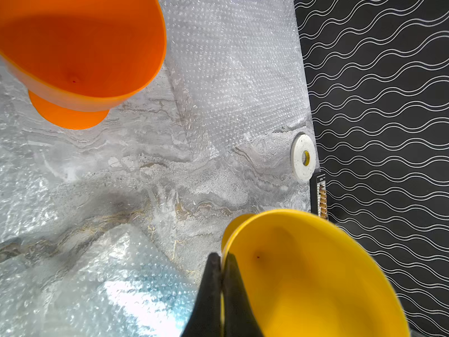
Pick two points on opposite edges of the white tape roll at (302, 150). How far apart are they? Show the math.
Physical size ≈ 12.1 cm
Opposite edges: (302, 134), (304, 180)
Size in pixels = √((304 - 302)² + (180 - 134)²) = 46 px
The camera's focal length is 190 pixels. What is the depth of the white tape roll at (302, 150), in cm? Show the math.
Distance = focal length · physical size / size in pixels = 190 · 12.1 / 46 = 50.0 cm
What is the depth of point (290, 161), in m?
0.498
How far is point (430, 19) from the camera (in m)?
0.390
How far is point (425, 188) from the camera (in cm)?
47.2
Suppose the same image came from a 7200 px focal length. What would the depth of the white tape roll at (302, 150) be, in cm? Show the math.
Distance = focal length · physical size / size in pixels = 7200 · 12.1 / 46 = 1893.9 cm
